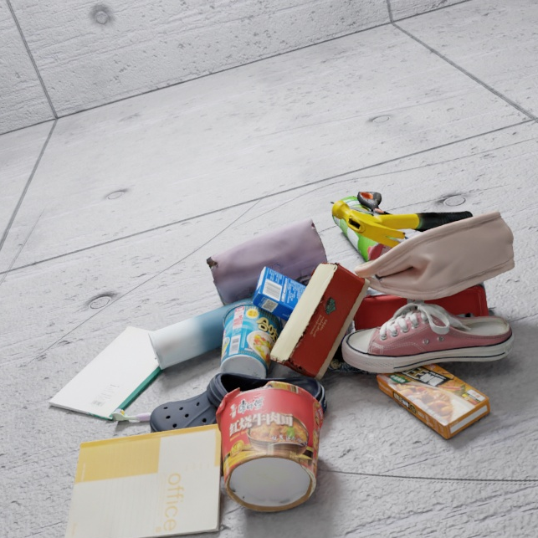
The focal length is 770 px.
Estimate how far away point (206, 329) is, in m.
1.236
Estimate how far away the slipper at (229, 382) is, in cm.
106.0
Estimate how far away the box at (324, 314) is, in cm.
113.2
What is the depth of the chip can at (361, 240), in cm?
142.9
